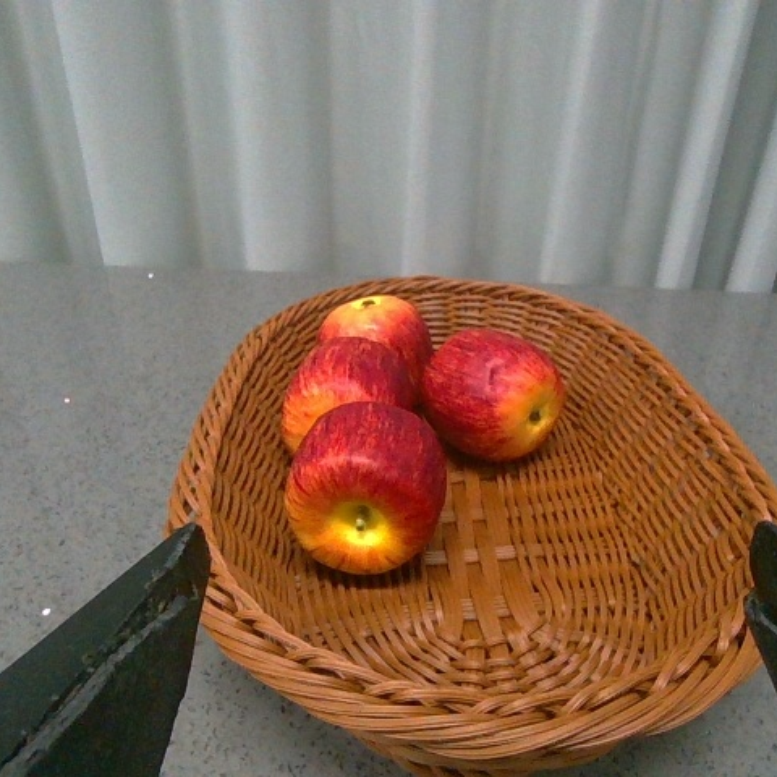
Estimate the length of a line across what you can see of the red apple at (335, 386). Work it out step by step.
Physical size ≈ 6.5 cm
Opposite edges: (283, 406), (403, 361)
Size in the image = sqrt((403 - 283)^2 + (406 - 361)^2) = 128 px
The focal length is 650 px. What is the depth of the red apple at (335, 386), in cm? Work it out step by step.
Distance from the camera = focal length * physical size / size in the image = 650 * 6.5 / 128 = 33.0 cm
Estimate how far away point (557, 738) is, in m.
0.158
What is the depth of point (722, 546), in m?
0.249
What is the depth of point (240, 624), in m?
0.188
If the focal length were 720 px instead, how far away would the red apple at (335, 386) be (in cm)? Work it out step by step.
Distance from the camera = focal length * physical size / size in the image = 720 * 6.5 / 128 = 36.6 cm
